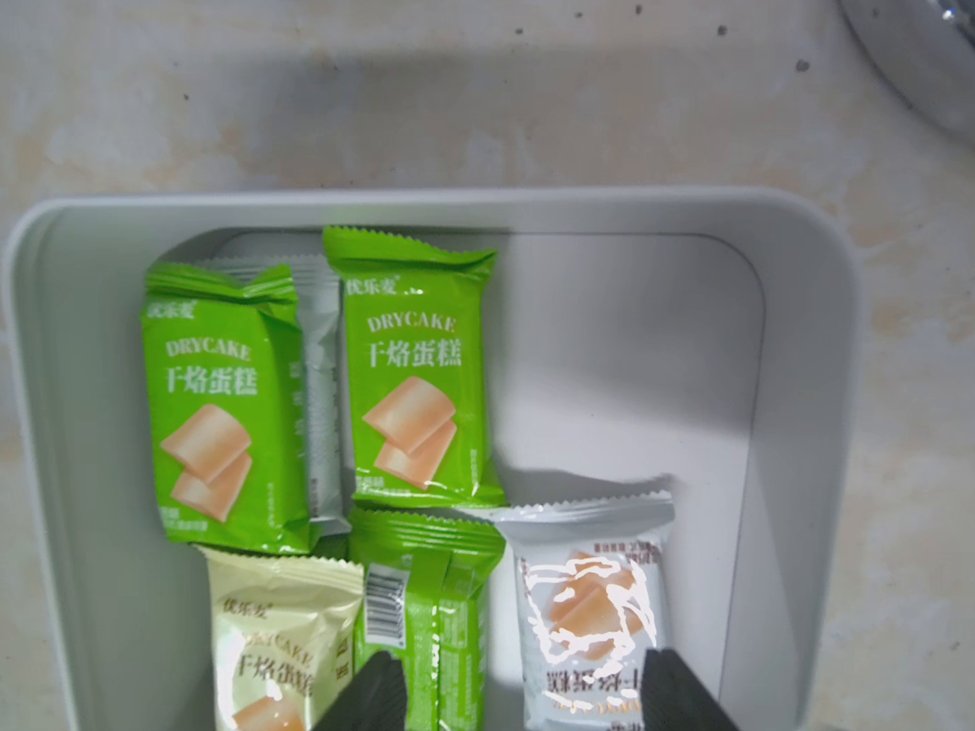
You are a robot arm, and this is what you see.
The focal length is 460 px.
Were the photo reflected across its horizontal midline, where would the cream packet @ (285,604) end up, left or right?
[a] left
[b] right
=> a
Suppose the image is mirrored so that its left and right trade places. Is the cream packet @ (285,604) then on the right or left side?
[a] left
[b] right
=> b
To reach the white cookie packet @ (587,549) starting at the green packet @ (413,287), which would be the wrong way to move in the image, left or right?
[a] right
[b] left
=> b
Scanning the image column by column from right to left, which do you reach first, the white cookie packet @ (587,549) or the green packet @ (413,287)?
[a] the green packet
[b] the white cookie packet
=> b
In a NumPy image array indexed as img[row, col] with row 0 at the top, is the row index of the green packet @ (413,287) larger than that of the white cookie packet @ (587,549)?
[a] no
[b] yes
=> a
